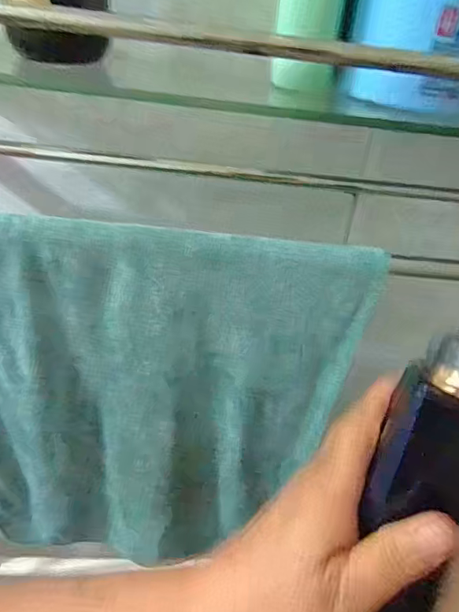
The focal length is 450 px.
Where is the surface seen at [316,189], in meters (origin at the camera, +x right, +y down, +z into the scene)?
(0.080, -0.108, 0.404)

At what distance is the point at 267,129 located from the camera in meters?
0.371

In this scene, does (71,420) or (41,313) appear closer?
(41,313)

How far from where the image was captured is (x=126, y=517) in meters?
0.512

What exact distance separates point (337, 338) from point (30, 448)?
30.2 cm

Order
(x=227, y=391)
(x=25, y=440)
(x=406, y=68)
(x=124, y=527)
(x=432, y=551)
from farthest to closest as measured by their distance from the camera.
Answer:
(x=124, y=527) → (x=25, y=440) → (x=227, y=391) → (x=406, y=68) → (x=432, y=551)

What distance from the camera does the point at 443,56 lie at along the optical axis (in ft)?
0.880

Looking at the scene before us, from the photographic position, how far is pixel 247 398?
1.283 feet

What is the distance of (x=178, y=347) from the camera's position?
0.361 m

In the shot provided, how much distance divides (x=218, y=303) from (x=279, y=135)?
0.157 metres

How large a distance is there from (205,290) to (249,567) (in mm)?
177

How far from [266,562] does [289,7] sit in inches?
11.54

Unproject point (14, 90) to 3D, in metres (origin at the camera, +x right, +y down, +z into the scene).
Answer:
(-0.173, -0.174, 0.362)

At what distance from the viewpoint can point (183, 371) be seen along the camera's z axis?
1.231ft

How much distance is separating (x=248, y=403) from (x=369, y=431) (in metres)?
0.186

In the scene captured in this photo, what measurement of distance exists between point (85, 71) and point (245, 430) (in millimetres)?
312

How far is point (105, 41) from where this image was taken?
294mm

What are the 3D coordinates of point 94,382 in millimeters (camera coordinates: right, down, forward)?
(-112, 62, 393)

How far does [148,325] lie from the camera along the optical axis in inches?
13.64

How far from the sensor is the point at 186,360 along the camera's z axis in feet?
1.208

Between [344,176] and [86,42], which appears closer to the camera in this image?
[86,42]

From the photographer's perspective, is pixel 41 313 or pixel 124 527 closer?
pixel 41 313

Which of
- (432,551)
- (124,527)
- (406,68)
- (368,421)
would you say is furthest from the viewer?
(124,527)
